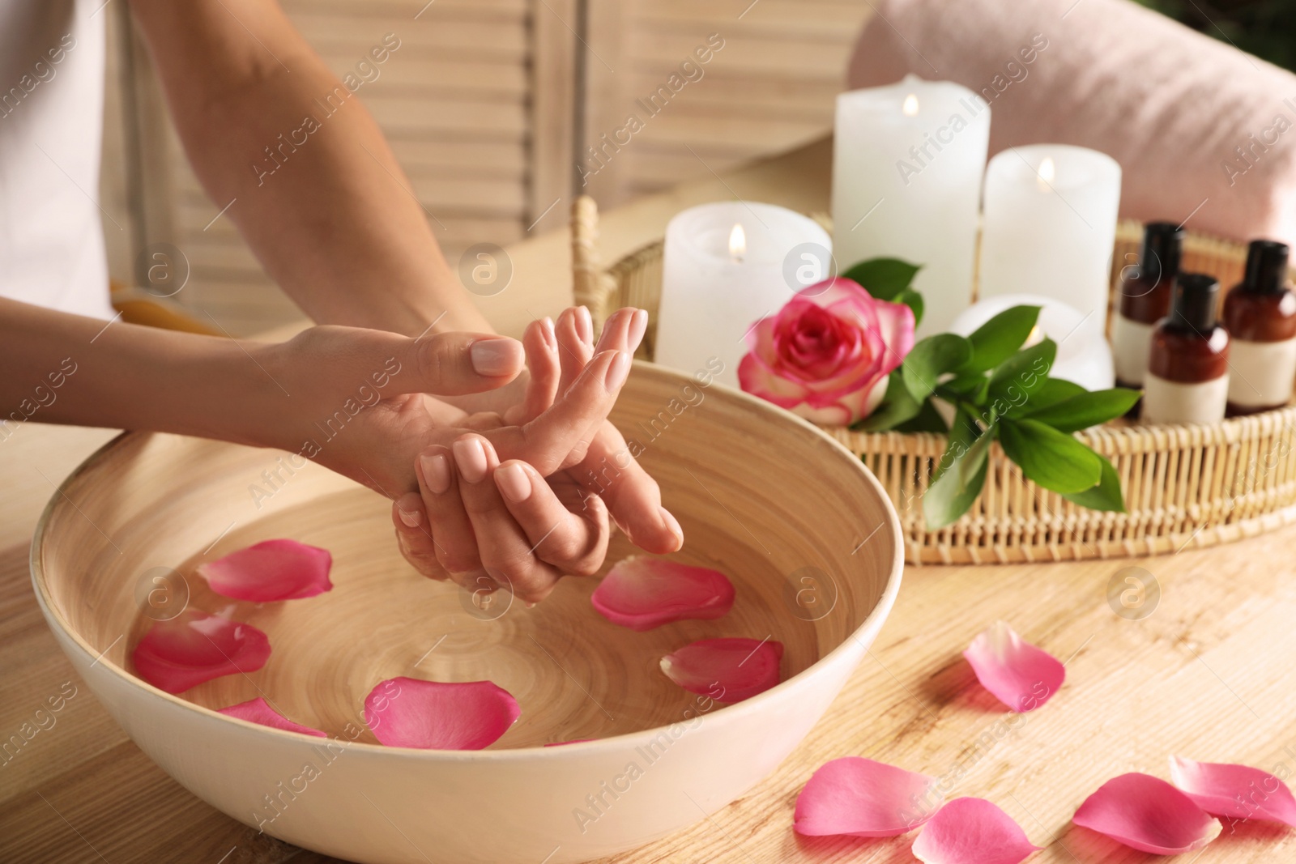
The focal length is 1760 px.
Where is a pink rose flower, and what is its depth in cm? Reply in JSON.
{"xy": [827, 352], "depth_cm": 77.8}
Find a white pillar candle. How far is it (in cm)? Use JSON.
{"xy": [913, 187], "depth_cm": 92.2}
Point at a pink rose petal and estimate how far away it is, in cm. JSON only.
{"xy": [440, 714], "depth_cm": 63.9}
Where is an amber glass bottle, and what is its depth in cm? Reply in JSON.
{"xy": [1144, 300], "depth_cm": 89.3}
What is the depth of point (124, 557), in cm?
68.8
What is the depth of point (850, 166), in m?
0.944
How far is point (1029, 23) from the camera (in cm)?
110.2
